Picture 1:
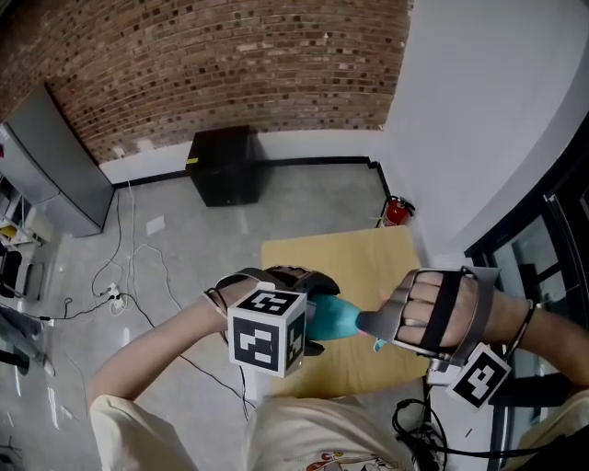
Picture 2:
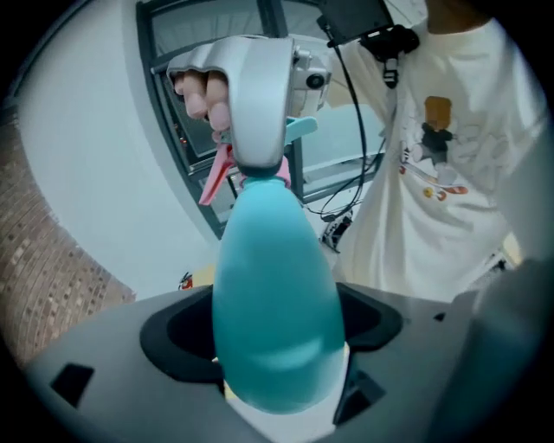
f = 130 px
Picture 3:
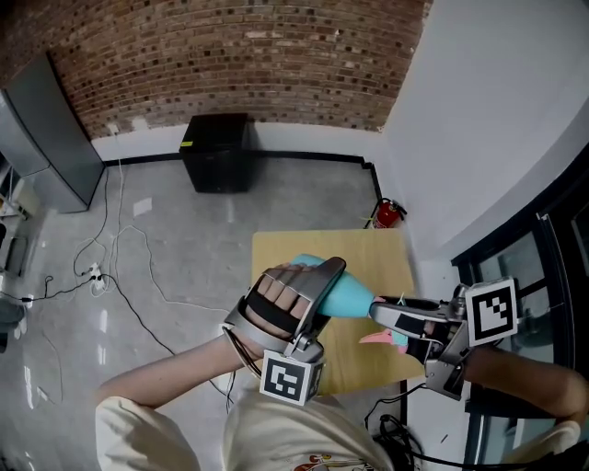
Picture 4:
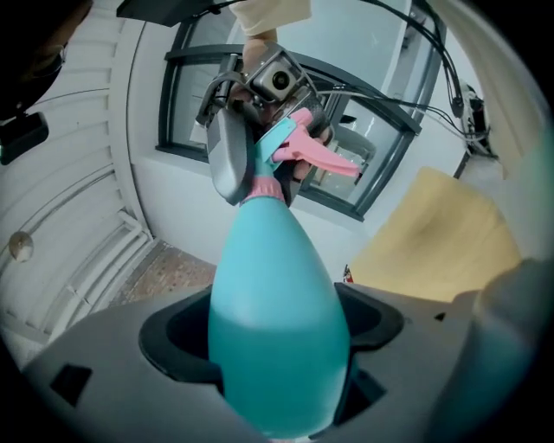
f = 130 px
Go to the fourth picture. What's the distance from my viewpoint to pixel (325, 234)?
I'd say 0.95 meters.
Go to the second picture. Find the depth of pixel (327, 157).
It's about 1.32 meters away.
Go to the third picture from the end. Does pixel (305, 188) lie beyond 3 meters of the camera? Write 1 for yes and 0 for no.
0
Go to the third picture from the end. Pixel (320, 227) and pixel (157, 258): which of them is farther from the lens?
Looks like pixel (320, 227).
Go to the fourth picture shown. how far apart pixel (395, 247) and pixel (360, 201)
My estimate is 0.91 meters.
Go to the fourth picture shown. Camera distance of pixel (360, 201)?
Approximately 1.18 meters.
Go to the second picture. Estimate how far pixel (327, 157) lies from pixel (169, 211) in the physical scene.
I get 1.53 meters.
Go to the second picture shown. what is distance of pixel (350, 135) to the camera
Pixel (350, 135) sits about 1.22 meters away.
